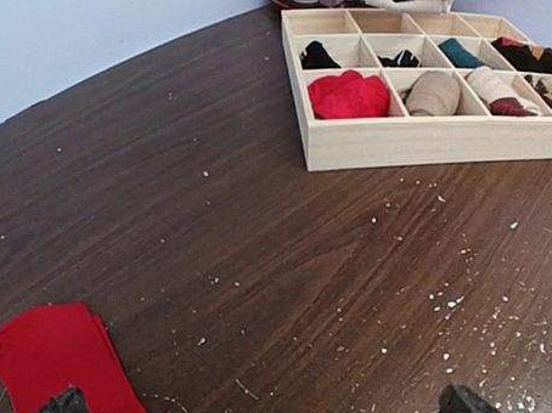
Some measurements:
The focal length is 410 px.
is point 277,81 behind point 455,147 depth-wise
Return a boolean.
Answer: true
Any idea how far point 378,316 is from point 455,147?
Answer: 17.9 centimetres
Judging from the image, how far is point 456,242 from point 398,243?
Answer: 4.8 centimetres
